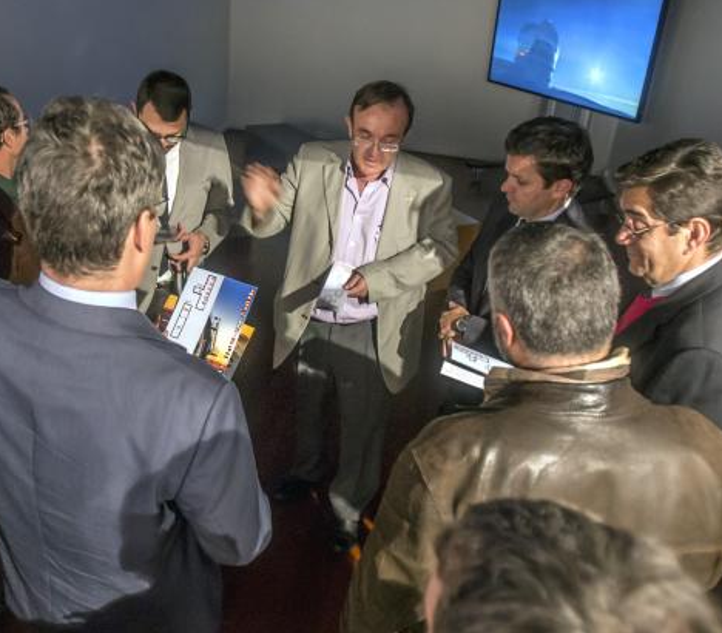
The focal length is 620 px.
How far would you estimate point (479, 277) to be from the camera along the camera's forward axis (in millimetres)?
2282

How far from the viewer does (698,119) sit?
4.54 meters

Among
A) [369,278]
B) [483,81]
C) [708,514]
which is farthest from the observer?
[483,81]

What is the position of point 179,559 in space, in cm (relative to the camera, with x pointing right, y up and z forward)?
(-36, -49, 122)

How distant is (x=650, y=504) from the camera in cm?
111

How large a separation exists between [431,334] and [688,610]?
11.5 feet

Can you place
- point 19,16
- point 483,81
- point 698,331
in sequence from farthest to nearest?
point 483,81 > point 19,16 > point 698,331

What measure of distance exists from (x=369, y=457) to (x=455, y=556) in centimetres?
186

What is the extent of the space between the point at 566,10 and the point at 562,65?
521 mm

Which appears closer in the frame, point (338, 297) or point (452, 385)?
point (338, 297)

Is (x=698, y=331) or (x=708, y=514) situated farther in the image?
(x=698, y=331)

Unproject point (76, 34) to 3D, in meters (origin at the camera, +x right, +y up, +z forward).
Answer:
(-2.05, 2.03, 4.45)

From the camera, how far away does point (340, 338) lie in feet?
7.49

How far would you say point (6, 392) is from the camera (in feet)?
3.28

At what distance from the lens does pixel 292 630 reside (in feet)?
6.96

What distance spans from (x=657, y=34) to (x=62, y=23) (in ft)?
15.2

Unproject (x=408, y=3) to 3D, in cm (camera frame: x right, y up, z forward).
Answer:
(54, 365, 739)

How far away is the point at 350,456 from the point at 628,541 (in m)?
1.88

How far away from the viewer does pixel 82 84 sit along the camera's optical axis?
4599mm

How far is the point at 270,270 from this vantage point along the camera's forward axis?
15.5 ft

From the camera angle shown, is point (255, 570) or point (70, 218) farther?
point (255, 570)

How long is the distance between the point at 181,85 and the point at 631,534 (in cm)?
238

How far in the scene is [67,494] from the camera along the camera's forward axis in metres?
1.05
